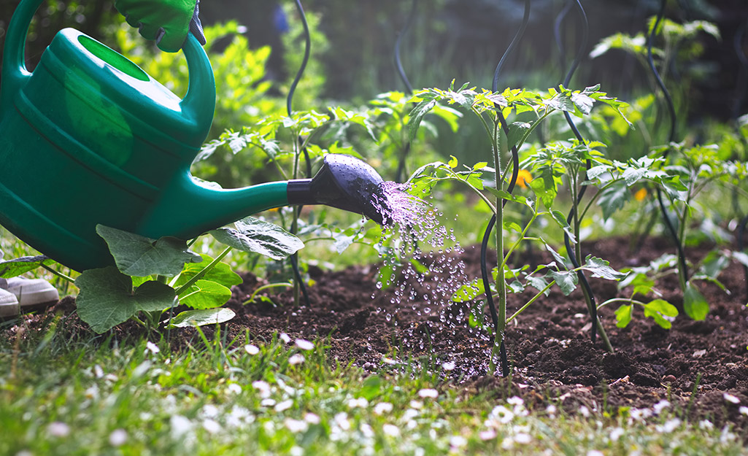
Of the surface at x=654, y=339 and the watering can spout at x=233, y=206, the camera is closer to the watering can spout at x=233, y=206.
Measured from the camera, the green stem at x=498, y=244 is 1044 mm away.
Looking through the camera, the black spout attachment at x=341, y=187 is about 991 mm away.
The z-distance from the camera to the surface at x=74, y=71 is 980 mm.
